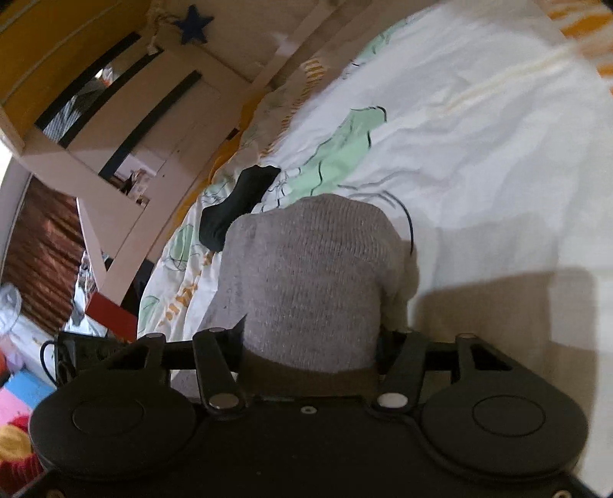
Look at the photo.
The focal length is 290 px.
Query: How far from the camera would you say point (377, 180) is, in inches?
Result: 10.5 inches
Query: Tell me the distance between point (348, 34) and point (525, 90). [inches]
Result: 39.7 inches
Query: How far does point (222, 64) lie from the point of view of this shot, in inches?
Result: 49.1 inches
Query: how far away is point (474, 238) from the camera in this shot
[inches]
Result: 5.5 inches
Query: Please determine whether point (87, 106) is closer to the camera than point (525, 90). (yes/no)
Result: no
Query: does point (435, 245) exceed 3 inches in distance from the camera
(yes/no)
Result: yes
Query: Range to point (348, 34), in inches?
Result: 33.8 inches
